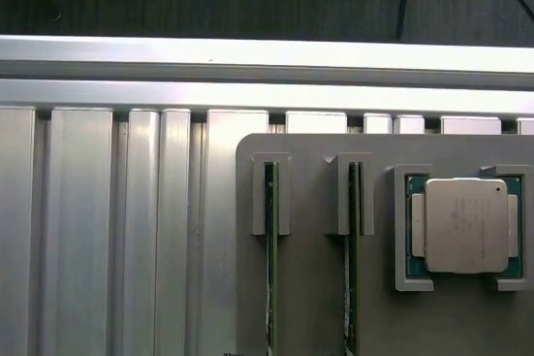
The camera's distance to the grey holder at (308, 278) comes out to 18 centimetres.
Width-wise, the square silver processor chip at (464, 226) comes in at 4 centimetres.
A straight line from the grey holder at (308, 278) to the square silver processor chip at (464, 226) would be 7 centimetres long.
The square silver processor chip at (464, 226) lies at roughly 17 centimetres from the camera.
